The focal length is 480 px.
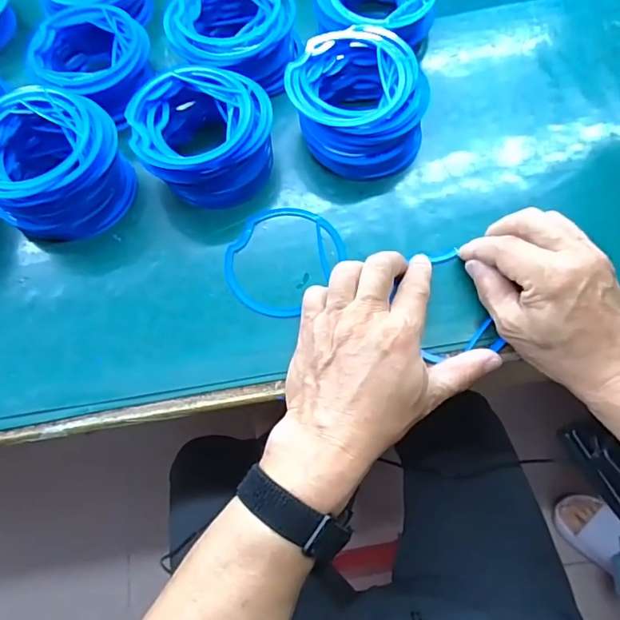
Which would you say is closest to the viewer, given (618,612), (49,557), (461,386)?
(461,386)

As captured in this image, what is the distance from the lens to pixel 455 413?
2.086 ft

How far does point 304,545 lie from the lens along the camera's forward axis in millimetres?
277

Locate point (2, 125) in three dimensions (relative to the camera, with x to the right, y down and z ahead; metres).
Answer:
(-0.241, -0.145, 0.376)

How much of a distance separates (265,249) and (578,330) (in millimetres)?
230

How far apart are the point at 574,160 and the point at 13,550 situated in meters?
1.855

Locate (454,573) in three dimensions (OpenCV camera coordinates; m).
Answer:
(0.148, 0.270, 0.491)

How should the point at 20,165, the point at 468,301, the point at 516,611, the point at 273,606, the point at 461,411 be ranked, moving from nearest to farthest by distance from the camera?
1. the point at 273,606
2. the point at 468,301
3. the point at 20,165
4. the point at 516,611
5. the point at 461,411

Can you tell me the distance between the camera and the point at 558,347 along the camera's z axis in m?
0.302

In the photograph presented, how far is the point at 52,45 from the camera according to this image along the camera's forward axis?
1.454 ft

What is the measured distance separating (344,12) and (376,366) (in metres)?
0.310

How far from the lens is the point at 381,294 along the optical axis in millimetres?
319

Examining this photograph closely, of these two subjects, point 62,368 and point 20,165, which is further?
point 20,165

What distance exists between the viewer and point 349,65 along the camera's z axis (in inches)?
16.15

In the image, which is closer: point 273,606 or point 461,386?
point 273,606

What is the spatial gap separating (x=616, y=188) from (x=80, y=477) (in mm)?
1853

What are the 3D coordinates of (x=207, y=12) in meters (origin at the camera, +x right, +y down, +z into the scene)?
(-0.096, -0.278, 0.447)

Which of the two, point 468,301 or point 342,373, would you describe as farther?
point 468,301

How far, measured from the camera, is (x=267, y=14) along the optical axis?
0.420 m

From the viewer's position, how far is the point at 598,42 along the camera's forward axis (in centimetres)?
44.1

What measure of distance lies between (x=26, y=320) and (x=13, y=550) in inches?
62.03

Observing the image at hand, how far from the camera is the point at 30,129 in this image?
1.312 ft

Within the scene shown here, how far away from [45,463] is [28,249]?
154.2cm
